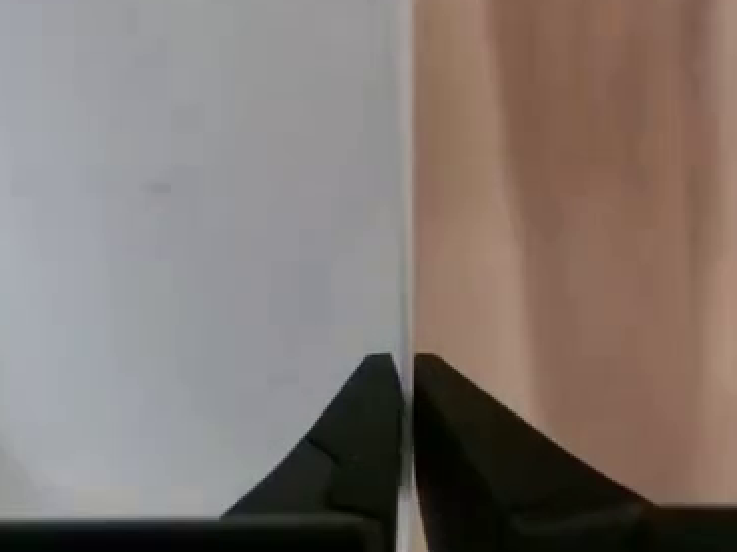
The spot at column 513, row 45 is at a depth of 14.0 cm.
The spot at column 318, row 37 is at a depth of 14.3 cm.
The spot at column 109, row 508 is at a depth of 18.6 cm.
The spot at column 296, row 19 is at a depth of 14.1 cm.
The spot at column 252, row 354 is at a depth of 17.3 cm.
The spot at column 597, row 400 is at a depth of 17.1 cm.
